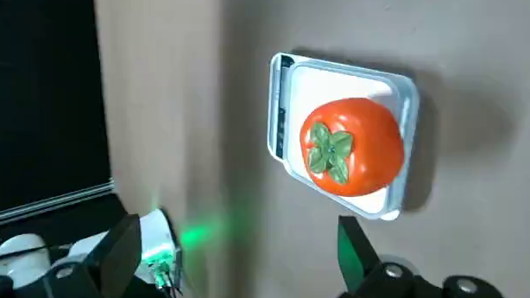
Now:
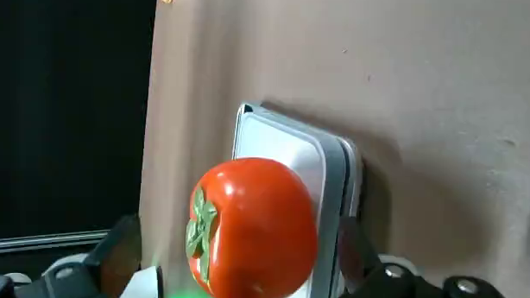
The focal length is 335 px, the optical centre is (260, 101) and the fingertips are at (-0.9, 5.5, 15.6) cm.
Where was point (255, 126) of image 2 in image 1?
[313, 73]
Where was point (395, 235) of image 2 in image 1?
[442, 138]
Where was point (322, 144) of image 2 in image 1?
[393, 82]
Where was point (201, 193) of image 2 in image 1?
[325, 128]
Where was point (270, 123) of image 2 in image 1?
[330, 69]
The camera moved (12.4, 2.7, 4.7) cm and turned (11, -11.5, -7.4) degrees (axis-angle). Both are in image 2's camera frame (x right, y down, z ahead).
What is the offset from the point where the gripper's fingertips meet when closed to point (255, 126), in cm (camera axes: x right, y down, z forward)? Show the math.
Same point in image 1: (313, 73)
Lens distortion: small
Without the rotation = (313, 73) rotated by (-11, 11.5, 7.4) degrees = (385, 150)
Disparity in x = 385 - 255 = 130 px
Pixels from centre = 385 - 260 = 125 px
Depth = (focal length * move right - pixels from centre * move ahead) / disparity = (335 * 12.4 - 125 * 4.7) / 130 = (4154 - 587.5) / 130 = 3566.5 / 130 = 27.4 cm
Right of the camera = (x - centre x) * depth / focal length = (255 - 260) * 27.4 / 335 = -0.4 cm
Down from the camera = (y - centre y) * depth / focal length = (126 - 101) * 27.4 / 335 = 2.0 cm
From the fingertips = (right, down, depth) - fingertips = (-0.4, 2.0, 27.4) - (-0.9, 5.5, 15.6) = (0.5, -3.5, 11.8) cm
Would closing now pinch that exact spot? no
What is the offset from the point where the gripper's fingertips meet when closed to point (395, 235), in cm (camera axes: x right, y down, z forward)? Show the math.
Same point in image 1: (442, 138)
Lens distortion: small
Without the rotation = (442, 138) rotated by (-11, 11.5, 7.4) degrees = (542, 250)
Disparity in x = 542 - 395 = 147 px
Pixels from centre = 542 - 260 = 282 px
Depth = (focal length * move right - pixels from centre * move ahead) / disparity = (335 * 12.4 - 282 * 4.7) / 147 = (4154 - 1325.4) / 147 = 2828.6 / 147 = 19.2 cm
Right of the camera = (x - centre x) * depth / focal length = (395 - 260) * 19.2 / 335 = 7.7 cm
Down from the camera = (y - centre y) * depth / focal length = (235 - 101) * 19.2 / 335 = 7.7 cm
From the fingertips = (right, down, depth) - fingertips = (7.7, 7.7, 19.2) - (-0.9, 5.5, 15.6) = (8.6, 2.2, 3.6) cm
Would closing now pinch that exact spot? no
